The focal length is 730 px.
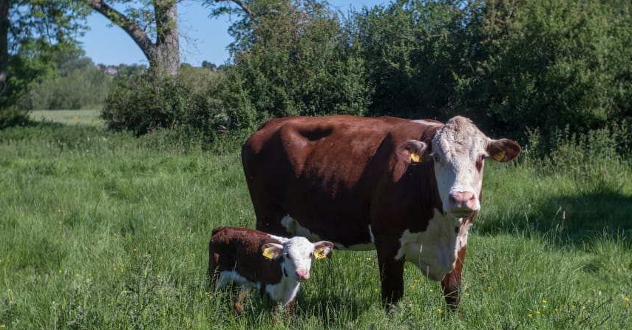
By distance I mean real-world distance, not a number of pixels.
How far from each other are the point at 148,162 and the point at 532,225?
26.5ft

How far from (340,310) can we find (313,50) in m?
13.7

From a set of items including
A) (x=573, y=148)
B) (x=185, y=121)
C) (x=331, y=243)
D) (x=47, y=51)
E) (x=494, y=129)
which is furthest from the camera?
(x=47, y=51)

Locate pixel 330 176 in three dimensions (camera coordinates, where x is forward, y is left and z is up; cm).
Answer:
(632, -12, -10)

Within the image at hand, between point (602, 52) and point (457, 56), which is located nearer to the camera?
point (602, 52)

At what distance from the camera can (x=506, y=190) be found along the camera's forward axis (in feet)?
35.0

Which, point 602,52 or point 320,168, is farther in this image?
point 602,52

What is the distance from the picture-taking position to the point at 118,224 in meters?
8.80

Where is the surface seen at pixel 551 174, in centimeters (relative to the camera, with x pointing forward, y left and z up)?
(1179, -386, -16)

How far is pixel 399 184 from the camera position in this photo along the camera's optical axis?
5.57 meters

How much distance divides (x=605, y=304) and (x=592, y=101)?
29.3 feet

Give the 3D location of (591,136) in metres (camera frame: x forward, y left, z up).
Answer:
(12.57, -4.83, 0.51)

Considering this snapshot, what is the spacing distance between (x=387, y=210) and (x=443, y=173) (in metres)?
0.72

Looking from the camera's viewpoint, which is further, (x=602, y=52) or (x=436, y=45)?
(x=436, y=45)

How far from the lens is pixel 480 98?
15.6m

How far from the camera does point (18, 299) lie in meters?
5.96

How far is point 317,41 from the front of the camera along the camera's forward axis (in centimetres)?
1902

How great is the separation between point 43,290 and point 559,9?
1182cm

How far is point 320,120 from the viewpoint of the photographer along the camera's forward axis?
6949 millimetres

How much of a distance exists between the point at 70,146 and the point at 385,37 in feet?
27.2

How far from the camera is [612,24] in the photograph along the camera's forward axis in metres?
14.3

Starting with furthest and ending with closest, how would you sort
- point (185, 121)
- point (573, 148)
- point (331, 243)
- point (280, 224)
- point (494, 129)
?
point (185, 121) > point (494, 129) > point (573, 148) > point (280, 224) > point (331, 243)

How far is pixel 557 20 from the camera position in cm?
1441
